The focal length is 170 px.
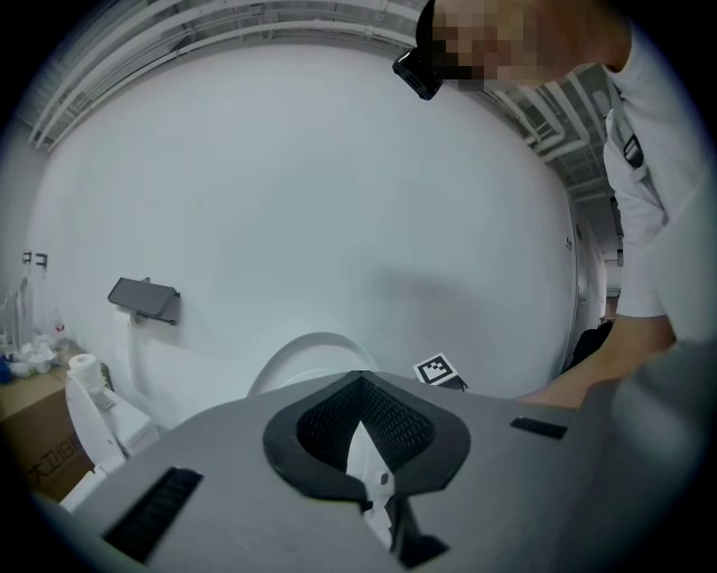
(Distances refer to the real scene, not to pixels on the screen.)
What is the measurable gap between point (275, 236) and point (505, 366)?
3.674ft

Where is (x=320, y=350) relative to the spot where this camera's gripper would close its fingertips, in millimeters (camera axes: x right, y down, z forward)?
(-102, 115, 300)

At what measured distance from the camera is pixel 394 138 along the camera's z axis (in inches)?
20.37

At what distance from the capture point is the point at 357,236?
1.589 ft

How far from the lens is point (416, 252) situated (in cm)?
52.3

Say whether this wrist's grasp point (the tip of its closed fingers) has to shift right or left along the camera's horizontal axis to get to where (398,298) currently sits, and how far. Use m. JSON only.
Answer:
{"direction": "right", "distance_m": 0.115}

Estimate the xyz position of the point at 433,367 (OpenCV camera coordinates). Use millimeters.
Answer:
(148, 163, 298)

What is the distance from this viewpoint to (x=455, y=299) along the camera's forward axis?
55.5 cm

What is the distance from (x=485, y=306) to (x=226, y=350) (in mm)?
922

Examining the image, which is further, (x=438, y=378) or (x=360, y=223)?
(x=360, y=223)

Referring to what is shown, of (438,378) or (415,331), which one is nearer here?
(438,378)

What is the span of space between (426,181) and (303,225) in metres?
0.46

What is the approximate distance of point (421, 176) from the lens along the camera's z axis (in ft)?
1.76

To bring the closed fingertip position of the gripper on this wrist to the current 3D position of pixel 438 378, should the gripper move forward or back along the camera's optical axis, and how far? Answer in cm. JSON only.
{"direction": "forward", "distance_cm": 16.1}

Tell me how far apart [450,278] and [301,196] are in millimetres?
554

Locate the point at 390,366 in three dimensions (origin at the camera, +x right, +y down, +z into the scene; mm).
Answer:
(102, 258, 499)

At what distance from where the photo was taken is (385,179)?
0.51 metres

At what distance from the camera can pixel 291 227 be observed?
446 millimetres

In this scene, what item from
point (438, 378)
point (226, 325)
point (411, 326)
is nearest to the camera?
point (438, 378)

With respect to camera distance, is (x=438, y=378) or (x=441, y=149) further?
(x=441, y=149)

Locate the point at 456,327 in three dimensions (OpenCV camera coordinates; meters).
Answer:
(0.358, 0.154, 0.556)

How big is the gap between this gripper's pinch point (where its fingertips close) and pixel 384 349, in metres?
0.42

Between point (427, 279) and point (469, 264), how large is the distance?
0.21 metres

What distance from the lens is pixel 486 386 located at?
602 millimetres

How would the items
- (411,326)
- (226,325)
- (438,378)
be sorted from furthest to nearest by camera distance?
1. (411,326)
2. (226,325)
3. (438,378)

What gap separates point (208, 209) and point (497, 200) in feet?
3.82

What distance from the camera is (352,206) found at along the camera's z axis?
1.580 ft
